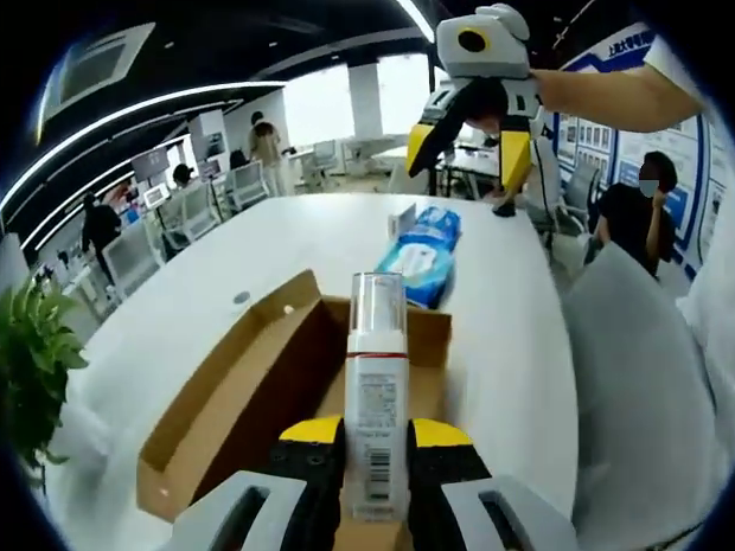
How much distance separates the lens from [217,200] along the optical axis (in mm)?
3223

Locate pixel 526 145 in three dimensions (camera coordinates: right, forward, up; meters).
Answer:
(0.104, 0.126, 0.091)

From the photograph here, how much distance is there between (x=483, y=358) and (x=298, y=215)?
0.775m

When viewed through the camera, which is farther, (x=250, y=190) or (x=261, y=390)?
(x=250, y=190)

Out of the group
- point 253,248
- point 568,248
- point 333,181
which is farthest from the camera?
point 333,181

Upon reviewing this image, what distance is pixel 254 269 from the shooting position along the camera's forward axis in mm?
570

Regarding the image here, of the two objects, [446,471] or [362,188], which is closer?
[446,471]

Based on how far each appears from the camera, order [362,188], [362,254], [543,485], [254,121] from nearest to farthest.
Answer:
[543,485], [362,254], [254,121], [362,188]

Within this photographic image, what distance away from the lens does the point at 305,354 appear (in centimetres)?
26.8

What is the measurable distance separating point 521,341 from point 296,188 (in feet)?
16.381

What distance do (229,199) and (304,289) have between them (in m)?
3.339

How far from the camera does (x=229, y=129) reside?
485.3 centimetres

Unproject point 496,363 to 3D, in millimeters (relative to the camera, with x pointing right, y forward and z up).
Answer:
(171, 287, -113)

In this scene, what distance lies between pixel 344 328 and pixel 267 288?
0.847ft

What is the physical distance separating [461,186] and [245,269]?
89.48 inches

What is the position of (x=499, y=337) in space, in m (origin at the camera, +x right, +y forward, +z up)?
(0.194, 0.323, -0.087)

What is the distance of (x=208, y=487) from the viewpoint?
11.7 centimetres

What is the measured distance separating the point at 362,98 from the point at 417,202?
4.499m

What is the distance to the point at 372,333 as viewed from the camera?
0.349 feet

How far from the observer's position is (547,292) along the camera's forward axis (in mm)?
391

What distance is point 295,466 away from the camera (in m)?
0.061

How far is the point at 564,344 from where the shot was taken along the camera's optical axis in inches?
11.31

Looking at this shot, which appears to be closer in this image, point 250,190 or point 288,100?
point 250,190
